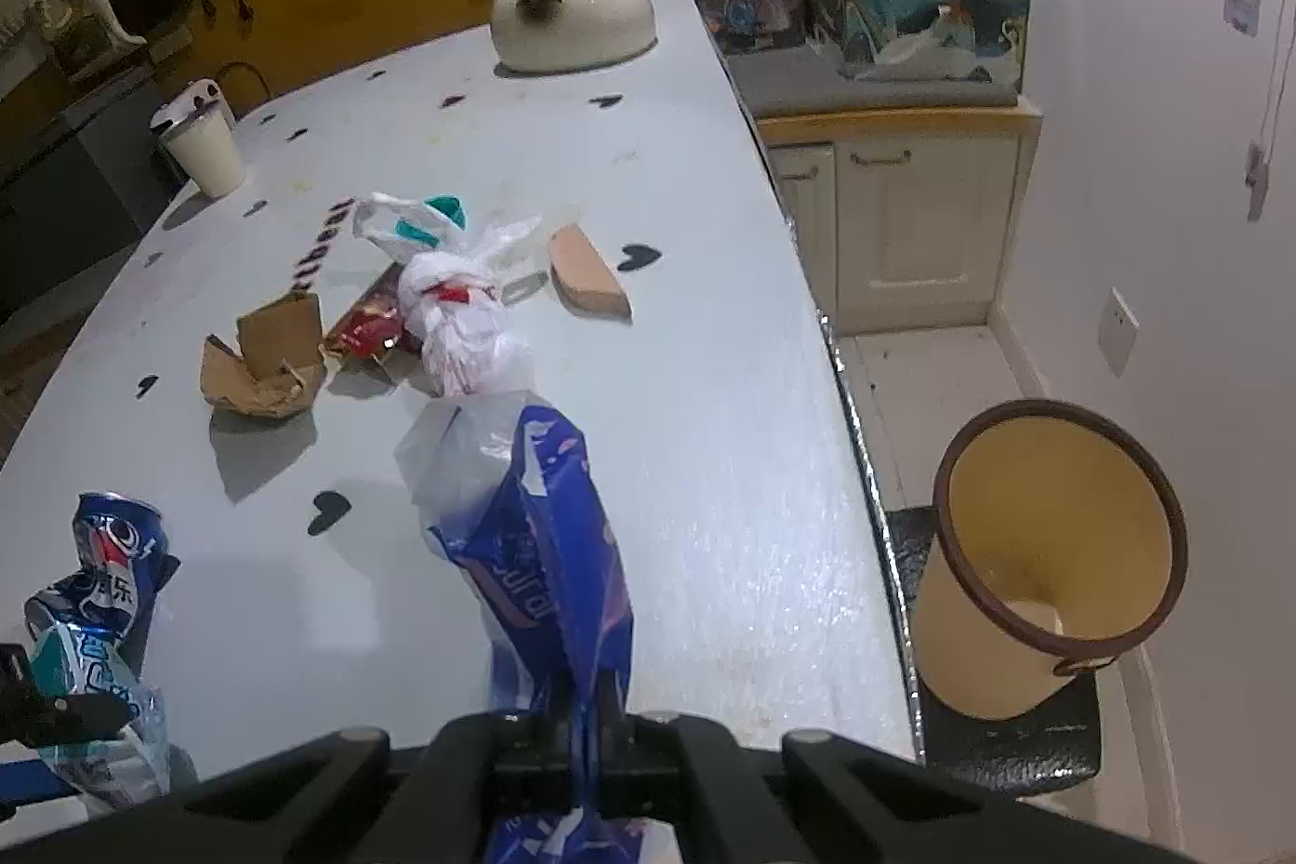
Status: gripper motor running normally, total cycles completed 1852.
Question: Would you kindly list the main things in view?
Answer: In view are a blue plastic wrapper, a crushed blue can, a torn piece of brown cardboard, a knotted white plastic bag, a red wrapper, a pale orange block, a white cup, a cream rounded vessel and a yellow bin with a brown rim.

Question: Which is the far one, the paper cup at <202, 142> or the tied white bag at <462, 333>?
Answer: paper cup

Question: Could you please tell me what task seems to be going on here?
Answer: A gripper seems to be clearing litter off a white table, probably into the bin beside it.

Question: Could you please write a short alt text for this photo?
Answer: A black gripper holds a blue plastic wrapper over a white table scattered with litter, with an open yellow bin nearby.

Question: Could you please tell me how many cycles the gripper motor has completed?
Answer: 1852 cycles

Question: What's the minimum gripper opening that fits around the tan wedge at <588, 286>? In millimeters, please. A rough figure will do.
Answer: 32

